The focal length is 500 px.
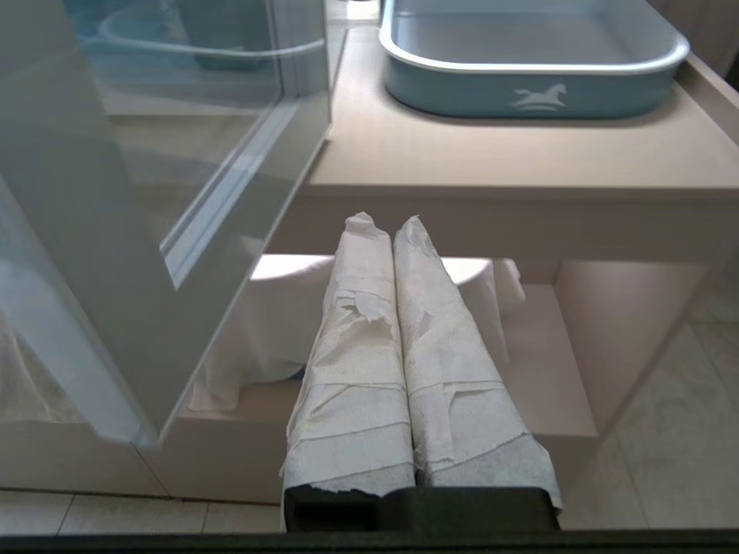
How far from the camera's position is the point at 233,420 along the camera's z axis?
84.4 cm

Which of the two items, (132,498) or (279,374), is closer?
(279,374)

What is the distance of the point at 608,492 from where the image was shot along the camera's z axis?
3.858 ft

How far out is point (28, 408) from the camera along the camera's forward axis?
0.846 m

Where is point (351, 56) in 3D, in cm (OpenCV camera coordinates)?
(-2.6, -30.2, 68.1)

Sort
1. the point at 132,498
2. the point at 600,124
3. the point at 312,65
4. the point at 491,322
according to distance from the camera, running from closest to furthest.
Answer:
the point at 312,65 < the point at 600,124 < the point at 491,322 < the point at 132,498

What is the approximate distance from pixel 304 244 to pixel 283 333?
11.78 inches

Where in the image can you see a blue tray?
[530, 61]

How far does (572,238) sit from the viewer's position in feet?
1.733

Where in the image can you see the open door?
(82, 231)

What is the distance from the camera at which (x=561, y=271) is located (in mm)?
1026

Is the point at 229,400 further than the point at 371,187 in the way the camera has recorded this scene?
Yes

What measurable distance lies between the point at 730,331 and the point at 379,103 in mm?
1422

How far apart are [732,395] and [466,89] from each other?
4.222 ft

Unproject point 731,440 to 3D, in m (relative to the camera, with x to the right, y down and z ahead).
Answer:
(0.900, 0.408, 1.269)

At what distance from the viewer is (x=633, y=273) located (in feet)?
2.402

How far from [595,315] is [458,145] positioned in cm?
48.2

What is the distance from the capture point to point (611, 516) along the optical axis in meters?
1.134

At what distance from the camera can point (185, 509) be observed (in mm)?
1116
